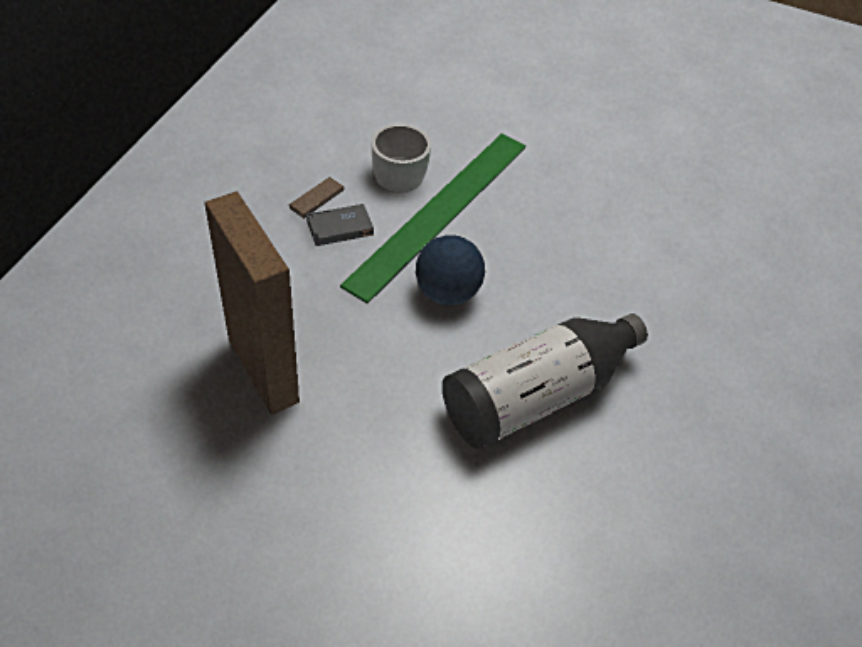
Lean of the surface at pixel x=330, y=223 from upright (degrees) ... 90
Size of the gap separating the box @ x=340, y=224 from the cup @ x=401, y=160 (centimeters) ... 3.9
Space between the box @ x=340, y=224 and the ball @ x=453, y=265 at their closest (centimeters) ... 7.3
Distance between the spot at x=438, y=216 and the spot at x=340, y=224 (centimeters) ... 10.4
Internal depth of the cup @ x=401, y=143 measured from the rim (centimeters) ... 4.0
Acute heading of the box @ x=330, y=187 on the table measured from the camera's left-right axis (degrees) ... 50
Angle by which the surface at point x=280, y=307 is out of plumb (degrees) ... 0
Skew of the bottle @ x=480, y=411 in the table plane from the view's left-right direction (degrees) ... 31
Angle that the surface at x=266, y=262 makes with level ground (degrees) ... 0
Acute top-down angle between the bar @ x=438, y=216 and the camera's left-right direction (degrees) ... 55
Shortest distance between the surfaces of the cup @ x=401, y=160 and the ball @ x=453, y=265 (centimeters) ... 10.8
